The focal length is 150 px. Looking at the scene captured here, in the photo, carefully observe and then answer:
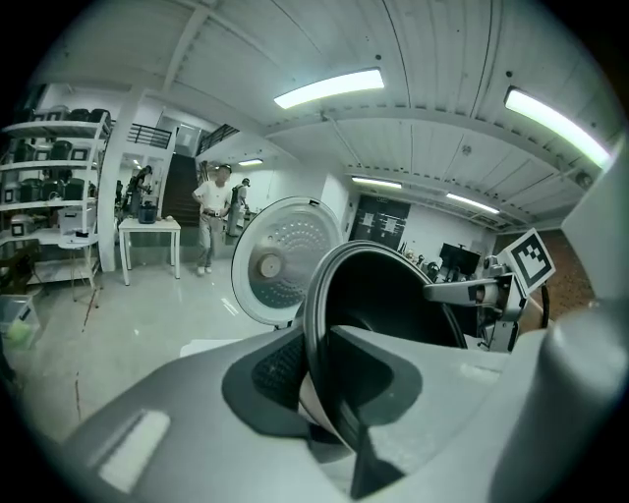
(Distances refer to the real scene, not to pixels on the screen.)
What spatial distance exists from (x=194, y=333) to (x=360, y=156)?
13.307 feet

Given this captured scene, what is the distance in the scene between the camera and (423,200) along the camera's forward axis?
12.407 feet

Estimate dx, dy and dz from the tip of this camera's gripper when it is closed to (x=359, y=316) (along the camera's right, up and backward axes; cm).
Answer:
(4.4, -2.2, -5.6)

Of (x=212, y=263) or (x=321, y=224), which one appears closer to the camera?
(x=321, y=224)

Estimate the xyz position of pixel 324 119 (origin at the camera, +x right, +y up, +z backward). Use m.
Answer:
(0.116, 1.786, -1.565)

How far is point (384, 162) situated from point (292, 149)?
86.74 inches

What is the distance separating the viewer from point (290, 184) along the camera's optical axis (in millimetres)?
3714

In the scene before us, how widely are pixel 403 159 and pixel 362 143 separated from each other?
895 mm

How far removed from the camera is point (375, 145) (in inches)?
89.81

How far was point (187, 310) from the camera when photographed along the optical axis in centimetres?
128.3

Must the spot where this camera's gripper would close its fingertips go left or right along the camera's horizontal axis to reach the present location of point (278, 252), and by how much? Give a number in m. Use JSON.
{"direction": "left", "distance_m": 0.075}

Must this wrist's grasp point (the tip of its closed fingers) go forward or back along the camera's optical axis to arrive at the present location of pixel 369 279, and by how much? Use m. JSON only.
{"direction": "forward", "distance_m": 0.050}

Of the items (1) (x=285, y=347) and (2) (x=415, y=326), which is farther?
(2) (x=415, y=326)

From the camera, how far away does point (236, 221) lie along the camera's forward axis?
3.78 m

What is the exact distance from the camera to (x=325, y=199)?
11.371ft

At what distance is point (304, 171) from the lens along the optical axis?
11.393 feet

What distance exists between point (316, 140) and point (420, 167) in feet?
7.22

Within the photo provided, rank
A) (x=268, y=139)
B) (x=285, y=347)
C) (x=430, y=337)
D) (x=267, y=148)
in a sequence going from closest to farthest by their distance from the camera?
1. (x=285, y=347)
2. (x=430, y=337)
3. (x=268, y=139)
4. (x=267, y=148)

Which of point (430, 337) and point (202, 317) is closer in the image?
point (430, 337)

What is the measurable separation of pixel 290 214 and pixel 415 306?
0.785 feet

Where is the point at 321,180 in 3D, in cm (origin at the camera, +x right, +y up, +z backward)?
(13.6, 173.1, -326.4)

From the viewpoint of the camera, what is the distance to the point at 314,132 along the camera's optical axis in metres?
2.29

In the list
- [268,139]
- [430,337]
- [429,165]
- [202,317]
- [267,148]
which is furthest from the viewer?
[267,148]

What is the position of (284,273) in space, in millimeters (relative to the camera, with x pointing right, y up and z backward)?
(-61, -38, -284)

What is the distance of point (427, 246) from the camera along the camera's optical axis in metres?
4.05

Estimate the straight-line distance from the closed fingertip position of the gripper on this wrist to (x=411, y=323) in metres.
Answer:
0.14

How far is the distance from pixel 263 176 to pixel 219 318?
424.0 cm
